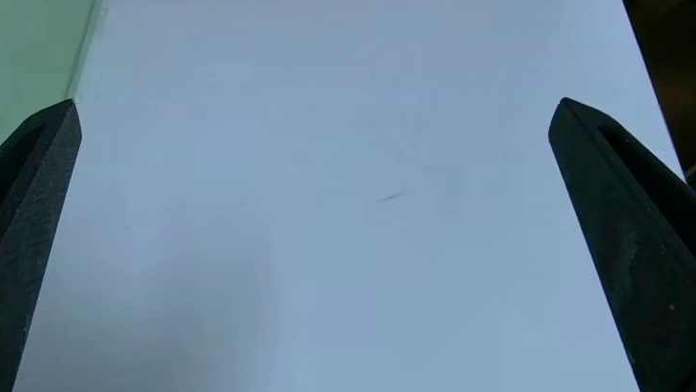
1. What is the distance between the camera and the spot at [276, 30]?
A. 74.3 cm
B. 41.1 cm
B. 41.1 cm
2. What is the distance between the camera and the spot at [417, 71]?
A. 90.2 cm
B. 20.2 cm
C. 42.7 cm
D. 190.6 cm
C. 42.7 cm
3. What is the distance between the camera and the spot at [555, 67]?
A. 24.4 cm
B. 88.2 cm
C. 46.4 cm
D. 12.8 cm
C. 46.4 cm
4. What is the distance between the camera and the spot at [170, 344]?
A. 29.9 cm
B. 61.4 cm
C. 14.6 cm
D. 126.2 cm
A. 29.9 cm
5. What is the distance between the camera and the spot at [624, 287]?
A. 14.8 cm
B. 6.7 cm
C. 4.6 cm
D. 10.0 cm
D. 10.0 cm
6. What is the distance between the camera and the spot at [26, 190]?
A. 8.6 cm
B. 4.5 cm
A. 8.6 cm
